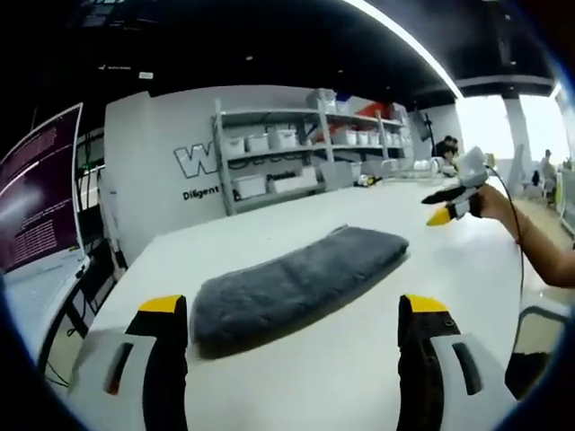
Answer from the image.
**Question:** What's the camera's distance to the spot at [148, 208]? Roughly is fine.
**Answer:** 2.1 m

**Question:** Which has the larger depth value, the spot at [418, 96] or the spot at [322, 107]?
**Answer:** the spot at [418, 96]

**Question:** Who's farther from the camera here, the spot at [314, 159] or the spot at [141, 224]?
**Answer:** the spot at [314, 159]

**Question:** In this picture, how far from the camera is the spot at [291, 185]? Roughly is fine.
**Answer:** 2.7 m

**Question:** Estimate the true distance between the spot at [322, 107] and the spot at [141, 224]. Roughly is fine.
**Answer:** 3.1 m

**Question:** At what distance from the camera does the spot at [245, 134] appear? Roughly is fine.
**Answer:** 2.7 m

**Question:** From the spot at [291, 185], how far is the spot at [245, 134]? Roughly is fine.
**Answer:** 1.1 m

